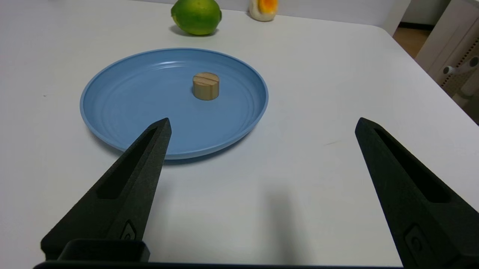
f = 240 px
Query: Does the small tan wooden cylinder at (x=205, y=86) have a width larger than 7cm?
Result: no
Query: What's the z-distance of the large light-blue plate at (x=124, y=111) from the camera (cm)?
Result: 26.7
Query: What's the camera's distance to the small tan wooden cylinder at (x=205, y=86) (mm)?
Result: 281
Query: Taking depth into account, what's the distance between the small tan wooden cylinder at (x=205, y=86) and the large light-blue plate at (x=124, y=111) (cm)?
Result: 9.4
